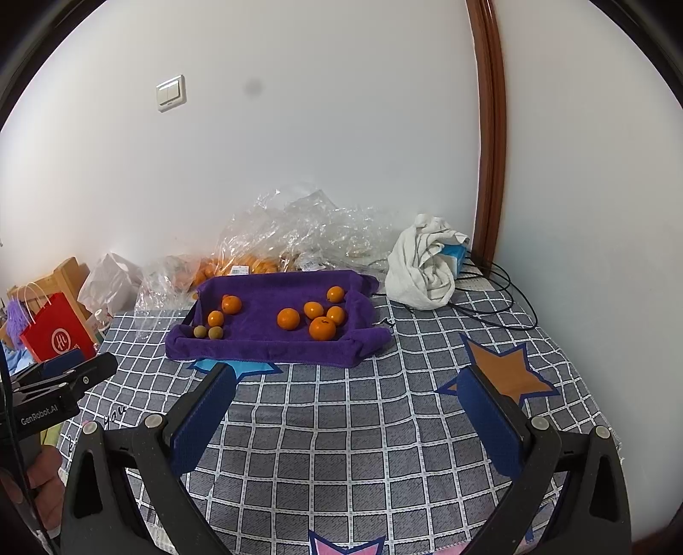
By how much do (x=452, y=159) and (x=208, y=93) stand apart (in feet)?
2.10

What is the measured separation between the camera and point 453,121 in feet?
1.70

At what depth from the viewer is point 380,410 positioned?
12.59 inches

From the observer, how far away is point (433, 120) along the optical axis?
20.40 inches

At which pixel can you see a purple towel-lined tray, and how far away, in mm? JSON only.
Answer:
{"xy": [256, 350], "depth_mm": 387}

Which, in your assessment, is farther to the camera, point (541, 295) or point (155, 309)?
point (155, 309)

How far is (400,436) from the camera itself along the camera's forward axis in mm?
278

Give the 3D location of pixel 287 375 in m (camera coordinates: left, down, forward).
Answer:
(0.091, 0.128, 0.378)

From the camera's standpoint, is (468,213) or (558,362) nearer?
(558,362)

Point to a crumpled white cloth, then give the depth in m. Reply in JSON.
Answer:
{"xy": [423, 265], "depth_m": 0.491}

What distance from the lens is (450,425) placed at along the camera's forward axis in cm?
28.1

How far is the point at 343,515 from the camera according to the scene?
0.20 metres

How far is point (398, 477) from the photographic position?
23.6 centimetres

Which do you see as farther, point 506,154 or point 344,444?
point 506,154

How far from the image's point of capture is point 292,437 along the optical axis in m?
0.29

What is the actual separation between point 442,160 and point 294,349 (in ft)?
1.83

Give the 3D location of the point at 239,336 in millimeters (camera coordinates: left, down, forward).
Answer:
(194, 83, 443)

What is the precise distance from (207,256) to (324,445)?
620 millimetres

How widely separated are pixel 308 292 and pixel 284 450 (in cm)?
33.1
